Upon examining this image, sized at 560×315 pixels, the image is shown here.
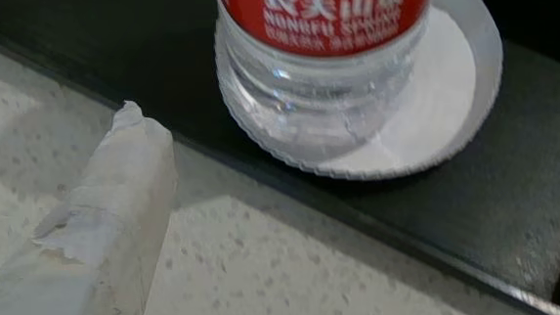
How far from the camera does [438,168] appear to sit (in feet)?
0.664

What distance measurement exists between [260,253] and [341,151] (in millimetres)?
41

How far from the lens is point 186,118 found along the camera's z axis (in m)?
0.212

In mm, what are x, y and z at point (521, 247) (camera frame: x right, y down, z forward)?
(76, 29, 190)

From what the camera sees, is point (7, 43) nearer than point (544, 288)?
No

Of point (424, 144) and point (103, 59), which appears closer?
point (424, 144)

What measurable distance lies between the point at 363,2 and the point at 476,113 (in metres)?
0.078

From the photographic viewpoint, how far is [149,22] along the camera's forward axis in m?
0.230

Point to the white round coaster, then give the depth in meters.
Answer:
[446, 87], 0.198 meters

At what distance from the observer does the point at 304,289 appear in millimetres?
191

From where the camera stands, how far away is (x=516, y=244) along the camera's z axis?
0.190m

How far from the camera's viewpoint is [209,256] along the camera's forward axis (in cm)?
19.7

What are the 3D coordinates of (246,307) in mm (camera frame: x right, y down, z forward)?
(-9, 45, 189)

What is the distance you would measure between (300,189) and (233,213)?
0.078 feet

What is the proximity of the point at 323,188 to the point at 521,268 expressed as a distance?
67 mm

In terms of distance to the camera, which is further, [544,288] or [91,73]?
[91,73]

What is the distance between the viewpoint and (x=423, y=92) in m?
0.195

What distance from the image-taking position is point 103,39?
22.7 centimetres
